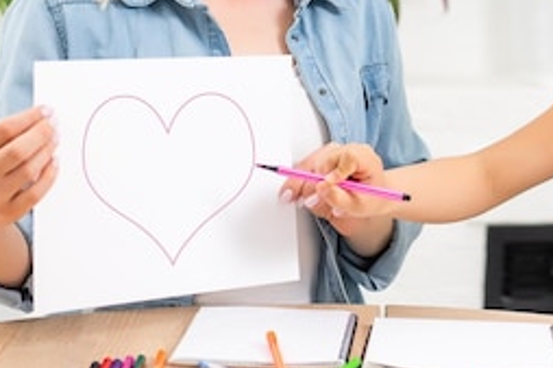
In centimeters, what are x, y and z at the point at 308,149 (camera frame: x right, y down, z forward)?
(4, -4, 154)

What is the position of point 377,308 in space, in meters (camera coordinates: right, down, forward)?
(0.11, 0.13, 1.37)

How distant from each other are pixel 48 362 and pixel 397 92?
0.67 meters

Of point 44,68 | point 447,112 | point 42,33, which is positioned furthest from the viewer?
point 447,112

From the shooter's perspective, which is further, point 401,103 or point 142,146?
point 401,103

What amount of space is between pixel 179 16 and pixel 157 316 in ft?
1.29

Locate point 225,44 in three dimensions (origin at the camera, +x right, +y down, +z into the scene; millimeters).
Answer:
(-62, -167, 1521)

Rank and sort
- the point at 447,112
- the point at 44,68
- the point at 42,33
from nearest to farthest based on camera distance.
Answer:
the point at 44,68 → the point at 42,33 → the point at 447,112

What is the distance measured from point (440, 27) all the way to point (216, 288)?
5.17 ft

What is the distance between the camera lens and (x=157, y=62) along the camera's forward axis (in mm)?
1261

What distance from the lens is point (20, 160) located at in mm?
1146

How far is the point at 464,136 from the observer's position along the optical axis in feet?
8.25

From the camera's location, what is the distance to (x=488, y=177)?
1.57 metres

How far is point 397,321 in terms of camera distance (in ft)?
4.23

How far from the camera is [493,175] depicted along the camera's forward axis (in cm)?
157

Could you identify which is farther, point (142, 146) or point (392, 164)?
point (392, 164)

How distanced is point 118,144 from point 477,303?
1.49 m

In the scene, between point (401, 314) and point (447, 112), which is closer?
point (401, 314)

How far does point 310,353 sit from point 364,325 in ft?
0.45

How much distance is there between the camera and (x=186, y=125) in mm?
1279

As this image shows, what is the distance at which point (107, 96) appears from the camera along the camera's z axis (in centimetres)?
124

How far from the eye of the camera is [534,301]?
8.87 ft

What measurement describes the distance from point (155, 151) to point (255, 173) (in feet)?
0.35
